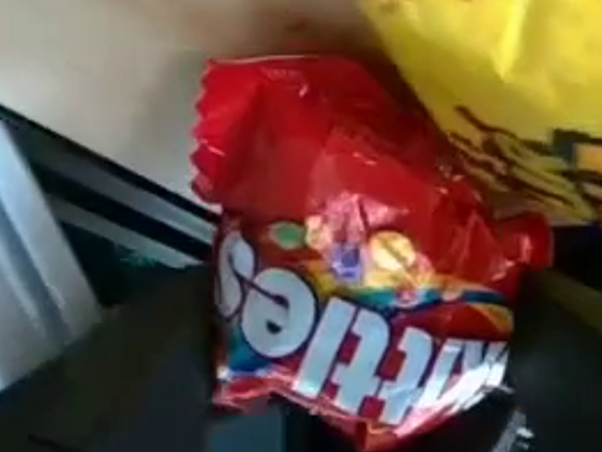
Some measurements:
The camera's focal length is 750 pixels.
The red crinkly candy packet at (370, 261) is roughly 4.4 centimeters across.
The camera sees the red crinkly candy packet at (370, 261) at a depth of 9.1 centimeters.
